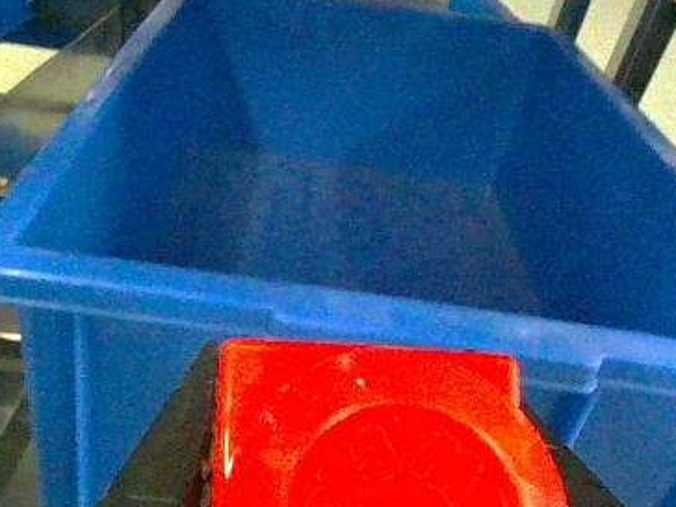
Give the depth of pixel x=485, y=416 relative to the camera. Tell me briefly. Estimated at 7.1 centimetres.
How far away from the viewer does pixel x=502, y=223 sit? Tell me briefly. Maybe 72.1 centimetres.
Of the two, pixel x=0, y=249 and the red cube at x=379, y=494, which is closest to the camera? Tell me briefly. Looks like the red cube at x=379, y=494.
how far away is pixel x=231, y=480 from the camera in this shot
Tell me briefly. Pixel x=231, y=480 sits about 6.6 centimetres away.
